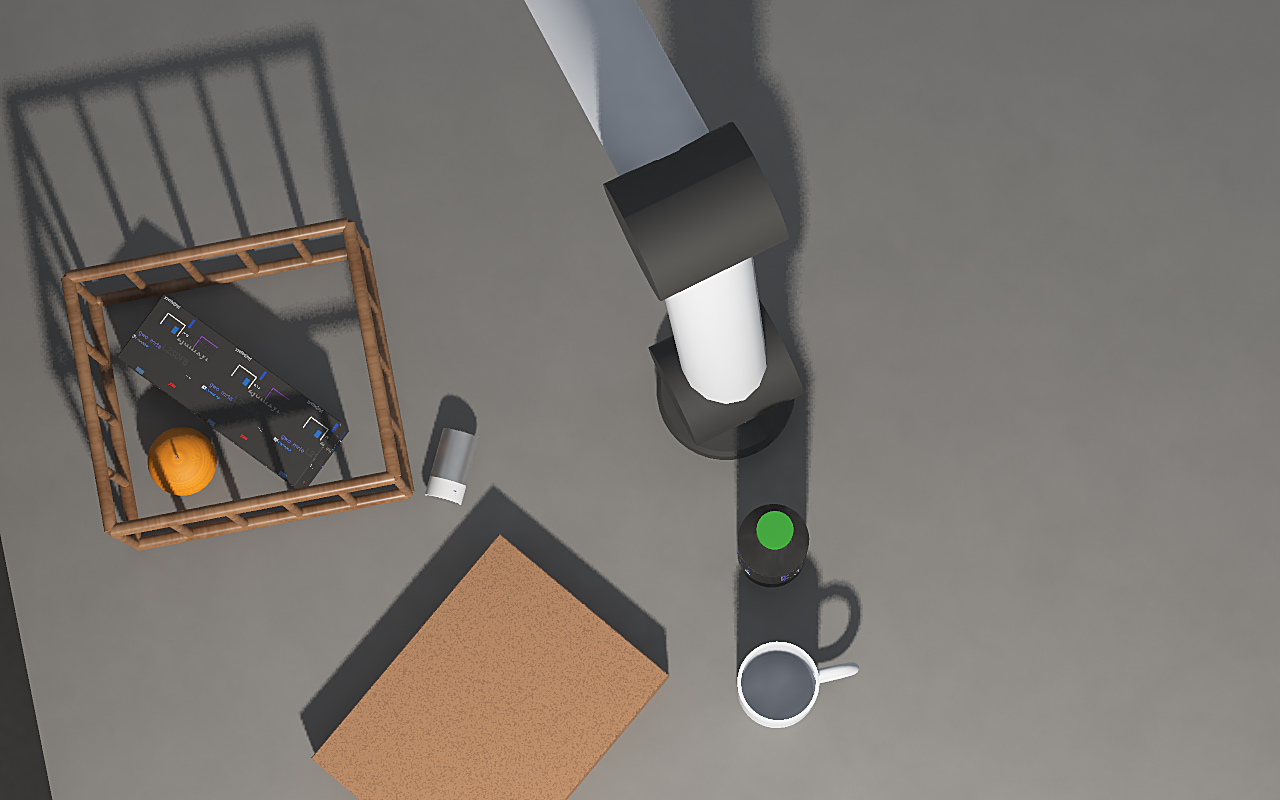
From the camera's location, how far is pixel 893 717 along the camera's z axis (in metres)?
3.188

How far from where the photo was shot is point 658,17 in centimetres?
327.1

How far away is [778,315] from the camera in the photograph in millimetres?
3235

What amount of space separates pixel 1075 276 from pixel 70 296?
2.878 feet

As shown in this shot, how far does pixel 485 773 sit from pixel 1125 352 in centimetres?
67.2

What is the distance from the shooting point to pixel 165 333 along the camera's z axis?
317.9 centimetres

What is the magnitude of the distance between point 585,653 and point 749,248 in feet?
2.253

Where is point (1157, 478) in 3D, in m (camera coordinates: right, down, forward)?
(0.454, 0.069, 3.209)

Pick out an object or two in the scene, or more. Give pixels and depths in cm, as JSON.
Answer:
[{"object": "bottle", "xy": [772, 545], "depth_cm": 297.8}, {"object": "box", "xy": [233, 393], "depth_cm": 317.1}]

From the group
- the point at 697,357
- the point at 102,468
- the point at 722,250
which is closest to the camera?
the point at 722,250

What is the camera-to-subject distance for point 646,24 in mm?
2640

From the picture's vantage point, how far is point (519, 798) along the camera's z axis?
313.9 centimetres

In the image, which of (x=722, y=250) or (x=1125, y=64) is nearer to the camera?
(x=722, y=250)

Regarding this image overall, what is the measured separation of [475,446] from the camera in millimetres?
3204

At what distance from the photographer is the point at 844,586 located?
320.3 centimetres

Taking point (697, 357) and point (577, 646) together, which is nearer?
point (697, 357)

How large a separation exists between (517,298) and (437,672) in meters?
0.343

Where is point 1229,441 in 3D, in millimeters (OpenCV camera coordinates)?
(517, 36, 3211)
